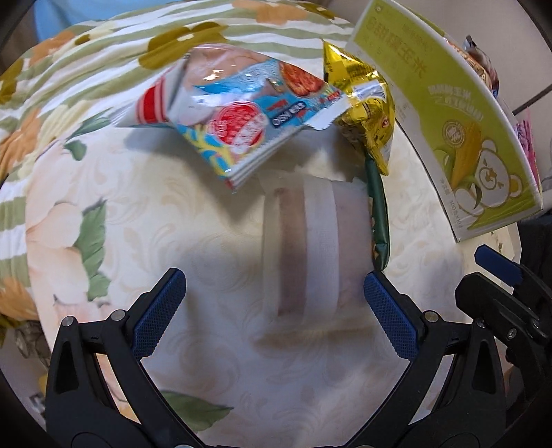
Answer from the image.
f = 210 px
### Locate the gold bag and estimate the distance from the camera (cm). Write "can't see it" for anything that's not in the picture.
column 365, row 103, 12.6 cm

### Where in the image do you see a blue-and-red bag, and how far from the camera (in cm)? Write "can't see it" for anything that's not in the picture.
column 241, row 113, 8.5 cm

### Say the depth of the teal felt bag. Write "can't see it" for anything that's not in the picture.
can't see it

